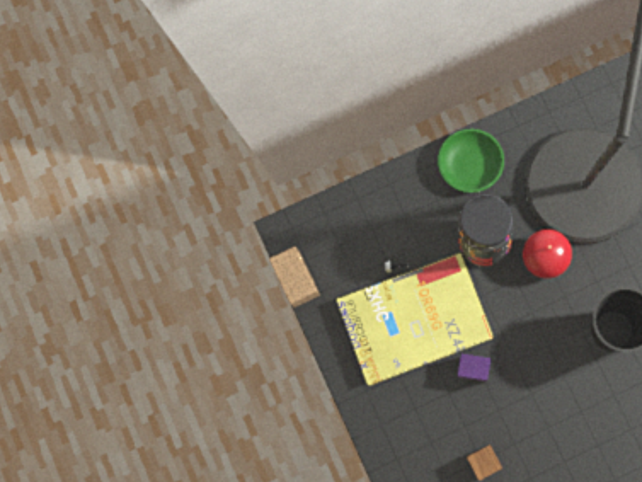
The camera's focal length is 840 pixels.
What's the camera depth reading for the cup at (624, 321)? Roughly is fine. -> 41 inches.
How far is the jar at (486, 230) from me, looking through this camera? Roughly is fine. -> 39 inches from the camera.
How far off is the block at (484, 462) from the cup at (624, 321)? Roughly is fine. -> approx 10 inches
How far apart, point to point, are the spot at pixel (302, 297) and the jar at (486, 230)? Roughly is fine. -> It's about 10 inches.
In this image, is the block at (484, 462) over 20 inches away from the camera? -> Yes
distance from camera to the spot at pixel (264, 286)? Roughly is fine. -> About 77 inches from the camera.
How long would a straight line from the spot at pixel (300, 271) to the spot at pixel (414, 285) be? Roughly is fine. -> About 6 inches apart.
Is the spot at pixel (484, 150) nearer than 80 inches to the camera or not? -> Yes
